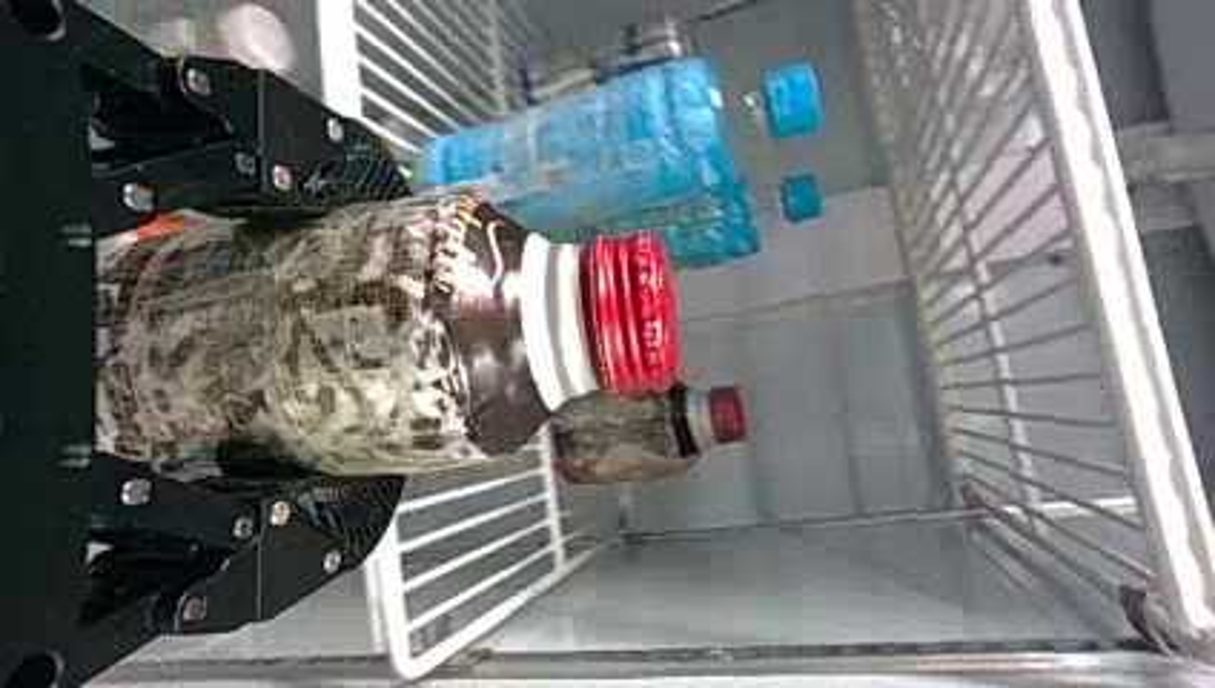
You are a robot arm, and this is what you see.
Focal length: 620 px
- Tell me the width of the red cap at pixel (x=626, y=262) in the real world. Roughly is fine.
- 2 cm
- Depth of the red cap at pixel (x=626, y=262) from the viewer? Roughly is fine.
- 14 cm
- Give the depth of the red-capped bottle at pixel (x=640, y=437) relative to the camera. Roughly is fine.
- 40 cm
